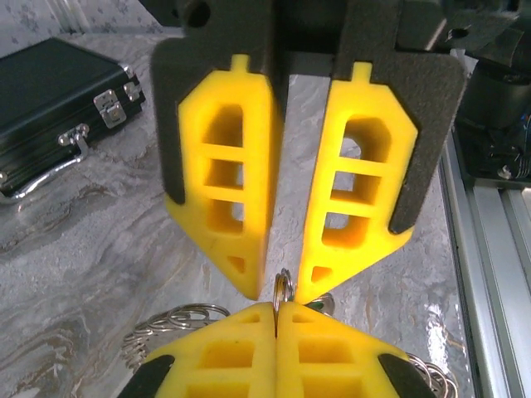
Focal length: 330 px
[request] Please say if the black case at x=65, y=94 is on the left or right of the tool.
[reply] Left
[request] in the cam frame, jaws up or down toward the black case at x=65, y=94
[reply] Up
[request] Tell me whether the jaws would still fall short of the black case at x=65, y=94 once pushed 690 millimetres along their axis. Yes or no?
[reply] No
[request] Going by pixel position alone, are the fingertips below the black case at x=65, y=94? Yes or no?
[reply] Yes
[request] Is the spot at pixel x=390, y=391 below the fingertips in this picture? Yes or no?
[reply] Yes
